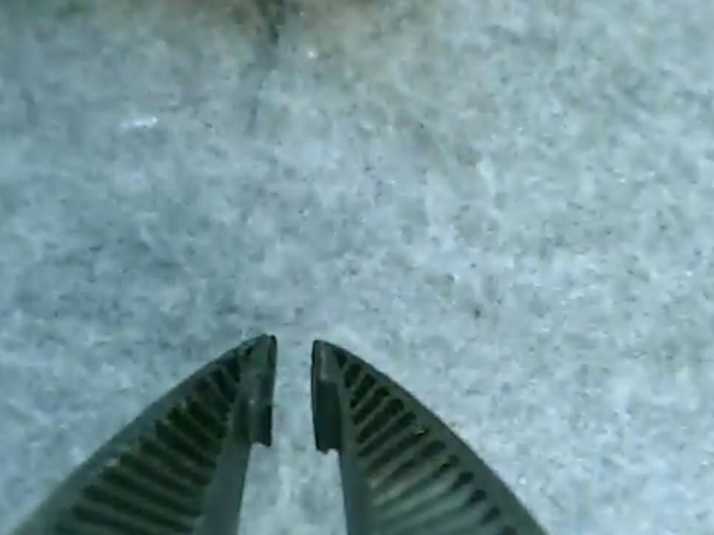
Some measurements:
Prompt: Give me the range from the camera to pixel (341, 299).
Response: 0.136 meters

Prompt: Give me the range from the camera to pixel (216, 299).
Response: 0.133 meters

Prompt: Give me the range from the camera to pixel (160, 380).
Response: 0.131 meters

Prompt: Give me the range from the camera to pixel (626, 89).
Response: 0.146 meters

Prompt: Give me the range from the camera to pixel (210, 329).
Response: 0.133 meters

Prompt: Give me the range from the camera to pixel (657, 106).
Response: 0.147 meters

